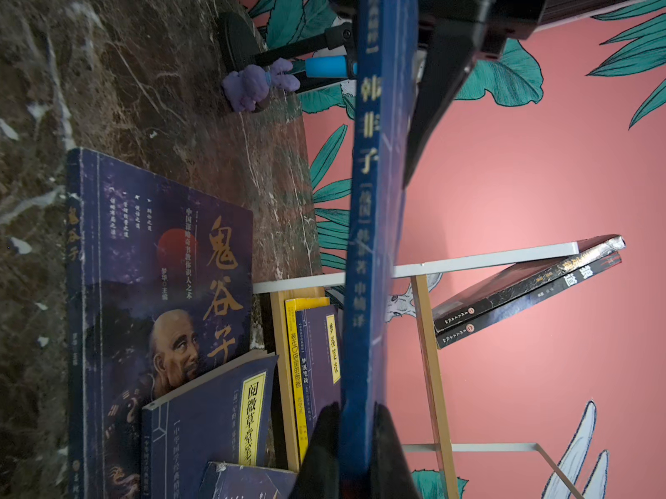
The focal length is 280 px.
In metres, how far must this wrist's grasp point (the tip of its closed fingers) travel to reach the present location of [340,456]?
0.029

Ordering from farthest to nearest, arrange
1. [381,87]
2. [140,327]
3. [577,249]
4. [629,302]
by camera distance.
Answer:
[629,302]
[577,249]
[140,327]
[381,87]

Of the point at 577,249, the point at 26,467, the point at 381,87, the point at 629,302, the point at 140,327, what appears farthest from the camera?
the point at 629,302

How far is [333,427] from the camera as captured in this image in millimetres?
76

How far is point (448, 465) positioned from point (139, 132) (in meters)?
0.399

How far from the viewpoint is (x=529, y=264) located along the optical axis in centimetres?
34.1

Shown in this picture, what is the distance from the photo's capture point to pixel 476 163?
62.5cm

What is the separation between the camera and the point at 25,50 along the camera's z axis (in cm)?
16.6

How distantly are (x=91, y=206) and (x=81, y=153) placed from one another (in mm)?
29

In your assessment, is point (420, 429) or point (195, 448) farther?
point (420, 429)

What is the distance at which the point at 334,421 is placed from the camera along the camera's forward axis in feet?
0.256

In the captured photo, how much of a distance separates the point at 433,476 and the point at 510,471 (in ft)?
0.537

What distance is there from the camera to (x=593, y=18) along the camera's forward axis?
58.9cm

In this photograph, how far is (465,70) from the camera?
12.4 centimetres

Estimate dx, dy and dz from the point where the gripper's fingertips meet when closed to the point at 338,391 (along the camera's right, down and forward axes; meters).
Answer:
(0.004, 0.146, 0.320)

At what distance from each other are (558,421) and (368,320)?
0.758 m

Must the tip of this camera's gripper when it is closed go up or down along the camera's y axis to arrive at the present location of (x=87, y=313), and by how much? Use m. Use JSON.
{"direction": "up", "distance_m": 0.021}

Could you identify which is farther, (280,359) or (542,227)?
(542,227)

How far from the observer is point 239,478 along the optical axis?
0.220m

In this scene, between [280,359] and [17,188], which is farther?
[280,359]

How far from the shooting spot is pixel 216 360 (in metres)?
0.245

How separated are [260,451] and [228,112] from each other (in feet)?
1.187

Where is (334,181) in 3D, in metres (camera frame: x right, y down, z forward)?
(0.005, -0.154, 0.690)

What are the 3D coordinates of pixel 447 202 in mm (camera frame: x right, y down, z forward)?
(265, -100, 634)

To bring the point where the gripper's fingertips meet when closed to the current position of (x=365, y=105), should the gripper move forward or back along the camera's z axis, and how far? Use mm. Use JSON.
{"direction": "back", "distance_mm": 29}

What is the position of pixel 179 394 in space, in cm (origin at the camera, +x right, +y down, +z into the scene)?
(-10.1, 9.0, 19.0)

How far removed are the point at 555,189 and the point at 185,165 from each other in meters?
0.699
